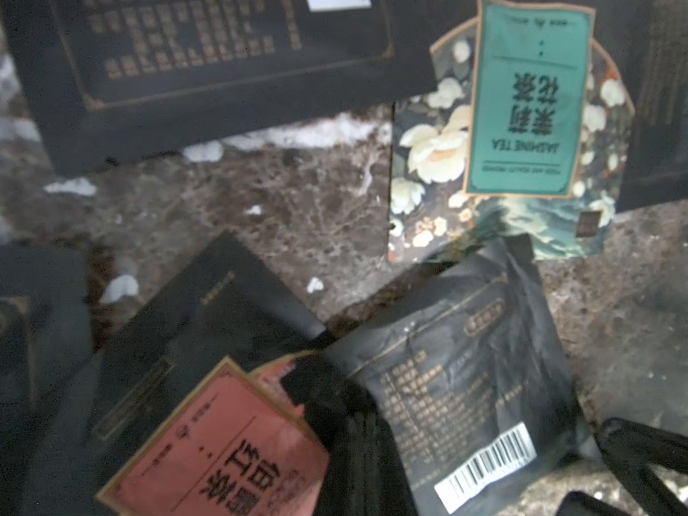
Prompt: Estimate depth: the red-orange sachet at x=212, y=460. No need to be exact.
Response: ~0.09 m

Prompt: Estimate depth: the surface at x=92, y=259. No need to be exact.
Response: ~0.08 m

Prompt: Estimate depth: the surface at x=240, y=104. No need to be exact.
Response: ~0.08 m

